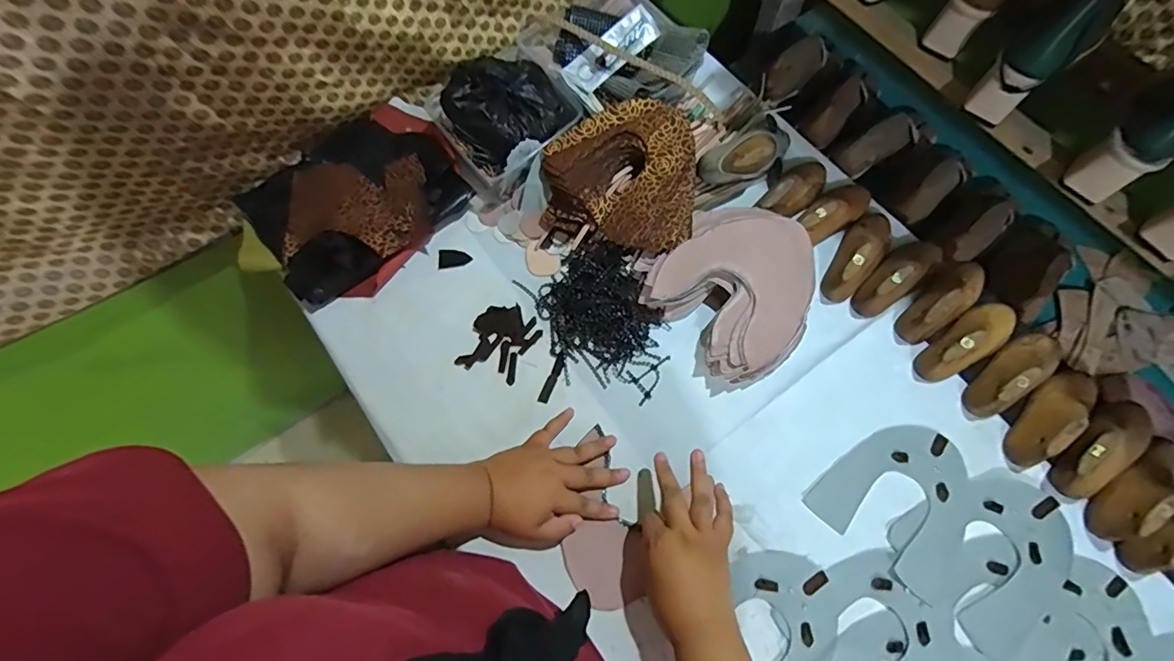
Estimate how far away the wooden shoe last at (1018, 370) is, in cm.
58.3
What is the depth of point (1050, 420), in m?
0.538
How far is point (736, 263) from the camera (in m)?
0.589
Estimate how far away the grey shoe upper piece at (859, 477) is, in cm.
56.3
